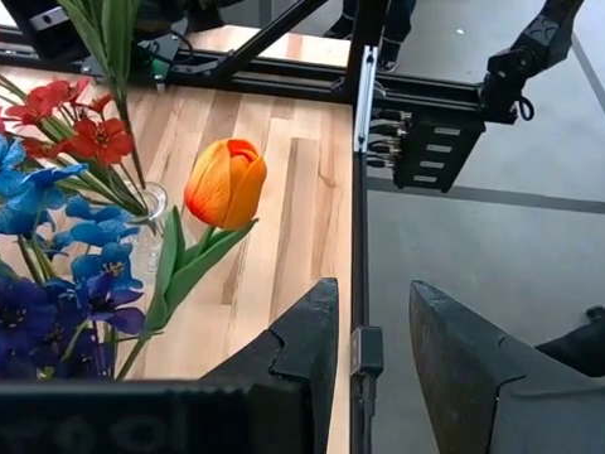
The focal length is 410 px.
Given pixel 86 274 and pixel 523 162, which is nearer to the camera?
pixel 86 274

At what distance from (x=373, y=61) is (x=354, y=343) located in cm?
41.4

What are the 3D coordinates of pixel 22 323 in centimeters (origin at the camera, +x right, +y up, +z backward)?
(-11.9, -4.1, -18.4)

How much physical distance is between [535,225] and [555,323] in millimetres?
472

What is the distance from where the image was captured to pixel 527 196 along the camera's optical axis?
1.840 m

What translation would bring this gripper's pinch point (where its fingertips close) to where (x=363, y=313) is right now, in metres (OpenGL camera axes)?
(0.054, -0.084, -0.379)

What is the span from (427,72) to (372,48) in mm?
1855

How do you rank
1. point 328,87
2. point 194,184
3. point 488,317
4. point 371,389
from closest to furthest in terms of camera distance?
1. point 194,184
2. point 371,389
3. point 328,87
4. point 488,317

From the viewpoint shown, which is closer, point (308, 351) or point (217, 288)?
point (308, 351)

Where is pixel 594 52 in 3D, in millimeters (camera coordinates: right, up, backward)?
(2010, 1207, -2617)

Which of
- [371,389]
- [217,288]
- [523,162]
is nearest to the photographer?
[371,389]

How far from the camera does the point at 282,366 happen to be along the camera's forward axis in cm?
6.3

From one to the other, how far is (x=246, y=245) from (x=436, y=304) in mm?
456

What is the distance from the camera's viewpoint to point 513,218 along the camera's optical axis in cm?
175.5

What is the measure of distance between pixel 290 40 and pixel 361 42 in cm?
23.2

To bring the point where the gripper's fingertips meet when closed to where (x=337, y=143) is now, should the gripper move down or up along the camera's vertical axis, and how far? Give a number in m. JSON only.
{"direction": "up", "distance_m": 0.152}

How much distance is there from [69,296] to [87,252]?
40mm

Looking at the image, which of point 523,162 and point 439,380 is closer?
point 439,380

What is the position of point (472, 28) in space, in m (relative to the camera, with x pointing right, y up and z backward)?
(1.099, 1.287, -2.545)

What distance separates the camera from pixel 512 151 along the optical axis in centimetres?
200.1

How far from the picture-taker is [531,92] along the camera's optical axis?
230.5 centimetres

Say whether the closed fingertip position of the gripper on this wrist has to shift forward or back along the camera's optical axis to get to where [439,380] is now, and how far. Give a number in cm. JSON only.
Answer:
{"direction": "back", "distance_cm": 2.8}

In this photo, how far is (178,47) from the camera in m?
0.698

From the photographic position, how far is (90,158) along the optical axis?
281mm

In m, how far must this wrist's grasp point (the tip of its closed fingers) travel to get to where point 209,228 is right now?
0.127

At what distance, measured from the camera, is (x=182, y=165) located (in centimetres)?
59.9

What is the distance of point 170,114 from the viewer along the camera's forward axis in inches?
25.75
